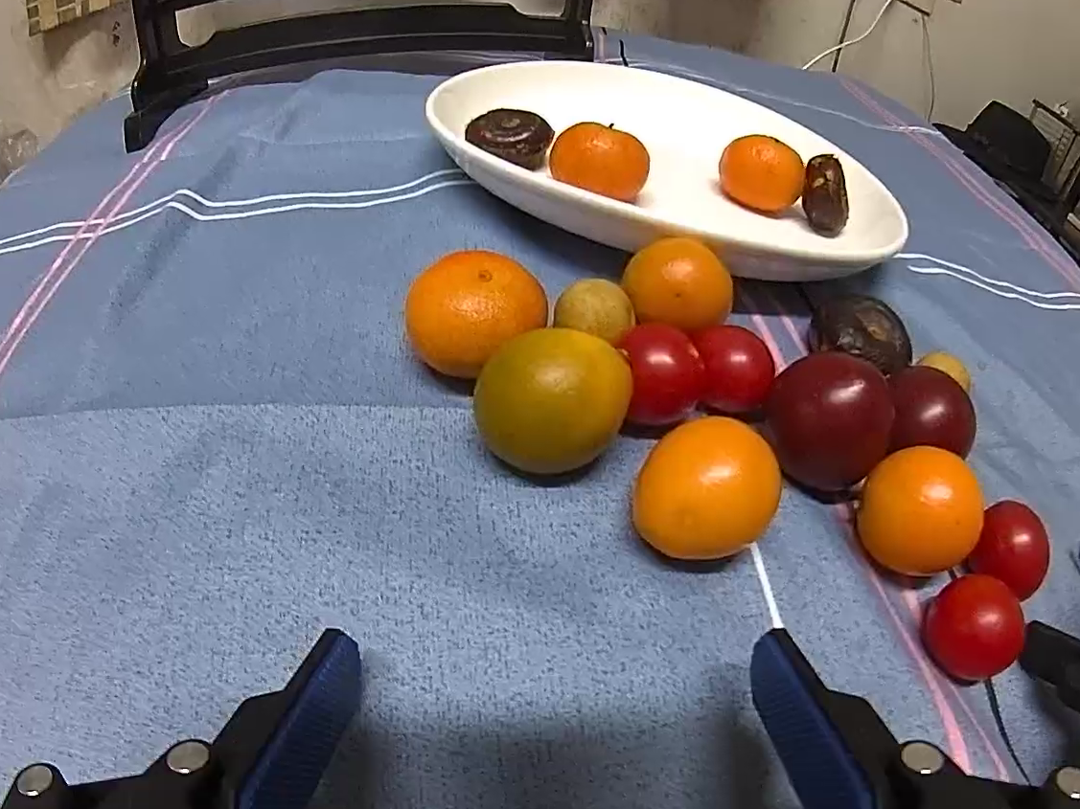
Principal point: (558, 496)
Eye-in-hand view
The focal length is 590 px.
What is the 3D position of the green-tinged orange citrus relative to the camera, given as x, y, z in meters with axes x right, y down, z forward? (0.000, -0.021, 0.139)
